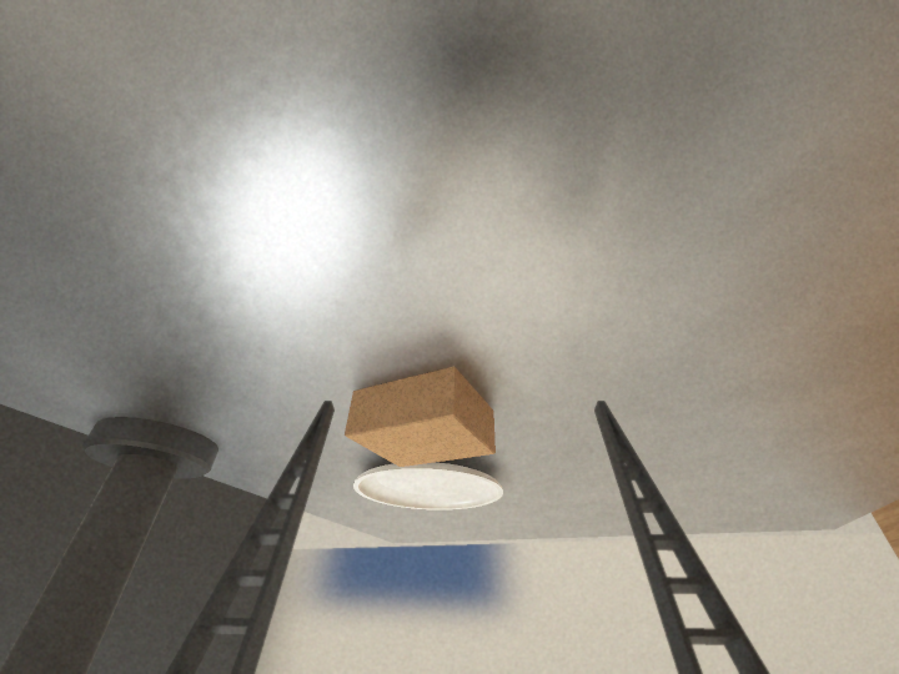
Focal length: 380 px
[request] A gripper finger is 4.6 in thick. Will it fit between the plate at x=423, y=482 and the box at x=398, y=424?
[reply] No
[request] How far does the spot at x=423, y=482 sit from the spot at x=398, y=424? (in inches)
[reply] ~8.3 in
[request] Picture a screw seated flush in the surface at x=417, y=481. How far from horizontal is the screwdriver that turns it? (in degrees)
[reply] ~90 deg
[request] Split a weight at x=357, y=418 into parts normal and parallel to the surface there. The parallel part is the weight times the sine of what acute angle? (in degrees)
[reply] ~90 deg
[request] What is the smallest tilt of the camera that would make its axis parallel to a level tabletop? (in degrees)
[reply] ~37 deg
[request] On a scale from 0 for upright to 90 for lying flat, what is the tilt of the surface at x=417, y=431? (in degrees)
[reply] ~90 deg
